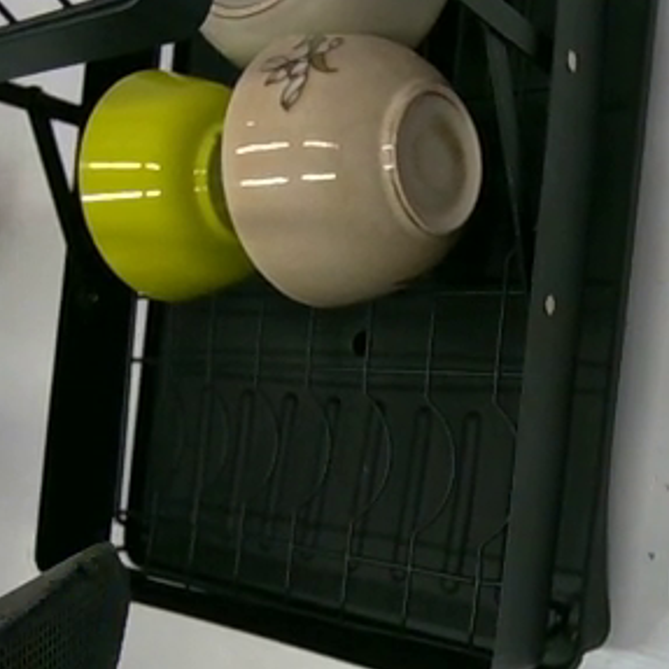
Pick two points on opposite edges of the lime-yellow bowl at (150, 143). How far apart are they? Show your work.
Real size ≈ 10.5 cm
Opposite edges: (144, 73), (175, 302)
Size in pixels = √((175 − 144)² + (302 − 73)²) = 231 px
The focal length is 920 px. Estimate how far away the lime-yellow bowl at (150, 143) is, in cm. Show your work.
Distance = focal length × real size / size in pixels = 920 × 10.5 / 231 = 41.8 cm
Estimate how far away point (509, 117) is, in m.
0.33
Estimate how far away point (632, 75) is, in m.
0.38
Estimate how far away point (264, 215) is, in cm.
35.4
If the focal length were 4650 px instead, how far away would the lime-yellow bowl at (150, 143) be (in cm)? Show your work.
Distance = focal length × real size / size in pixels = 4650 × 10.5 / 231 = 211.4 cm
